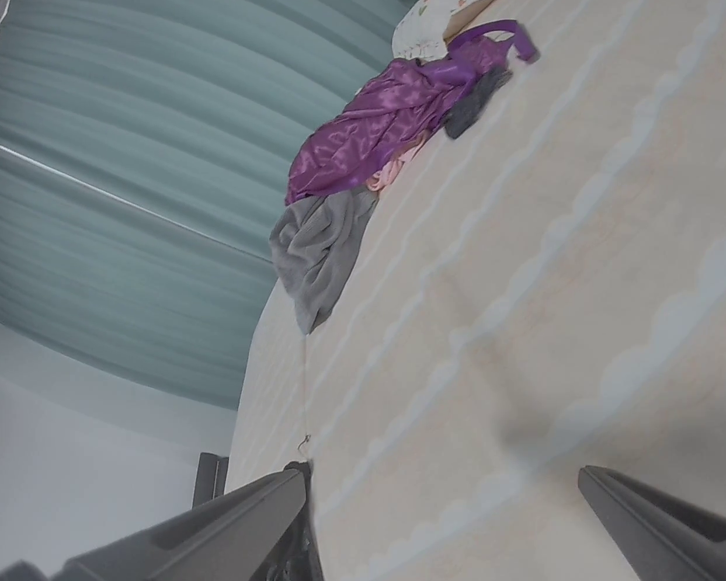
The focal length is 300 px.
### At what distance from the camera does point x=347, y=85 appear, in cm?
136.6 cm.

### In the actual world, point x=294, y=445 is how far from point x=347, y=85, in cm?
155.1 cm.

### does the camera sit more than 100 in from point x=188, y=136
No.

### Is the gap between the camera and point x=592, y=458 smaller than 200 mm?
Yes.

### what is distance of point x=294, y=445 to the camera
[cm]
38.8 cm.

